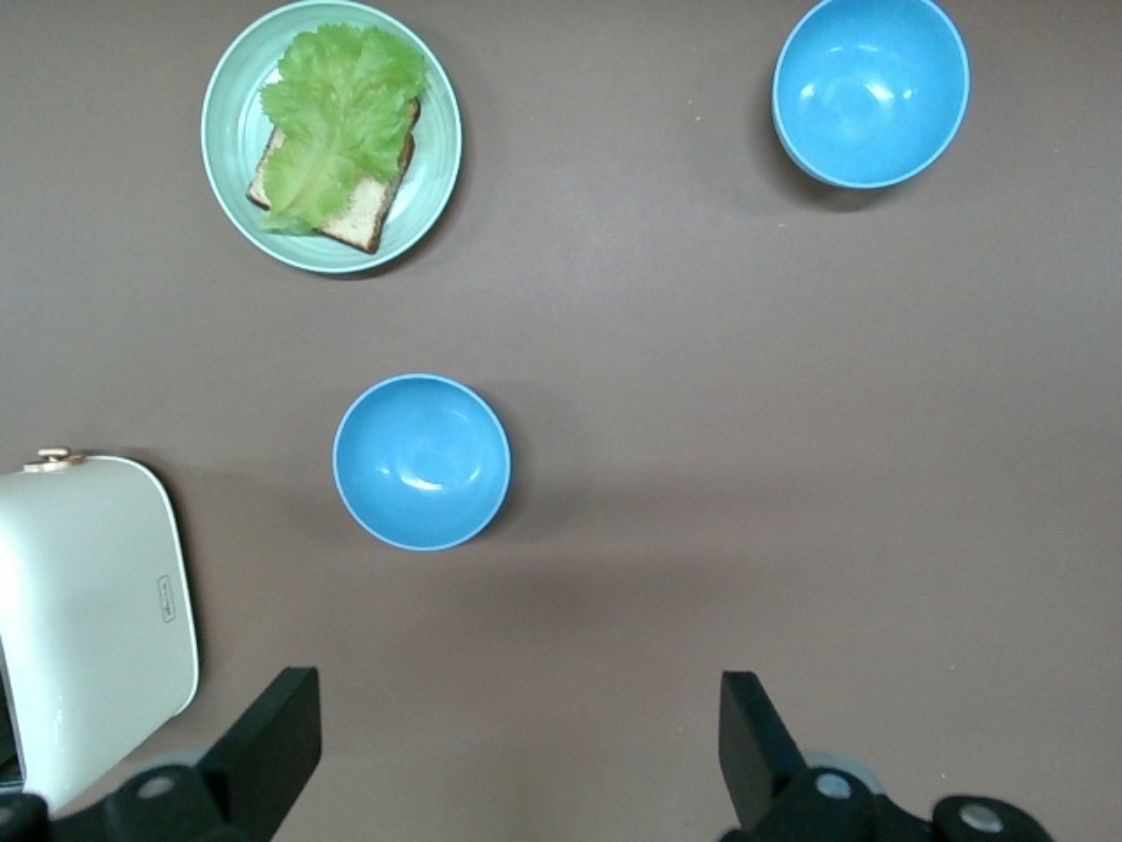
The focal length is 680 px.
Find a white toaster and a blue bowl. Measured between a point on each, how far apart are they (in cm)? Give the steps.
White toaster: pixel (99, 653), depth ≈ 47.0 cm
Blue bowl: pixel (870, 88), depth ≈ 50.7 cm
Offset across the image ≈ 69.2 cm
Depth offset = 50.7 − 47.0 = 3.7 cm
Total distance = √(offset across the image² + depth offset²) = √(69.2² + 3.7²) = 69.3 cm
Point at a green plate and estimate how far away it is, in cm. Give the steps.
Position in the image: (235, 123)
Edges: (202, 136), (461, 136)
Size in pixels = 461 − 202 = 259 px
Actual size ≈ 20.0 cm
Distance = focal length × actual size / size in pixels = 680 × 20.0 / 259 = 52.5 cm
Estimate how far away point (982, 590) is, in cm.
55.7
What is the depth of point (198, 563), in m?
0.584
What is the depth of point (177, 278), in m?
0.554
